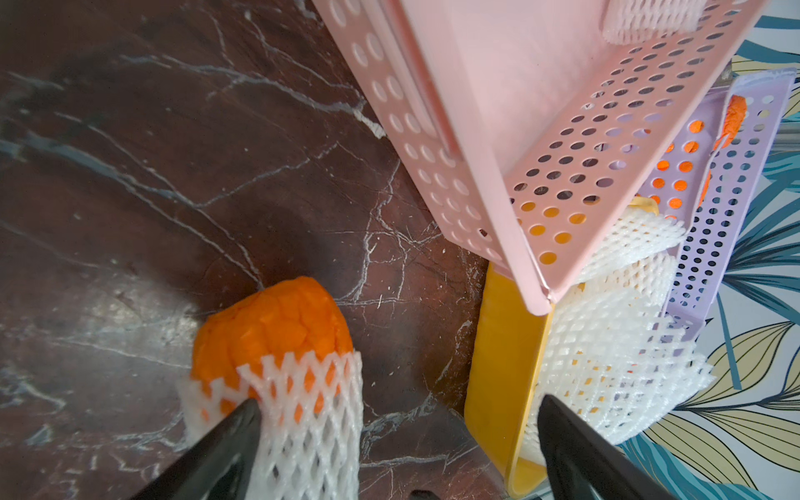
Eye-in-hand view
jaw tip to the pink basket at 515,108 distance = 199 mm.
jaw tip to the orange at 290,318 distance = 49 mm.
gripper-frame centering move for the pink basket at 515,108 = Right by 84 mm, up by 82 mm.
